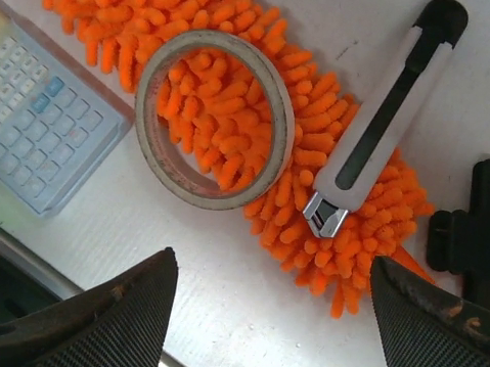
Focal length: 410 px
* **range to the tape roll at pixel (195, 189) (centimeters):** 23
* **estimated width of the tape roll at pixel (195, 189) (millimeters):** 93
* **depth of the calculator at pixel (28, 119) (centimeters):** 24
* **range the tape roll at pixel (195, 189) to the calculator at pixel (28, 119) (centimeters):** 11
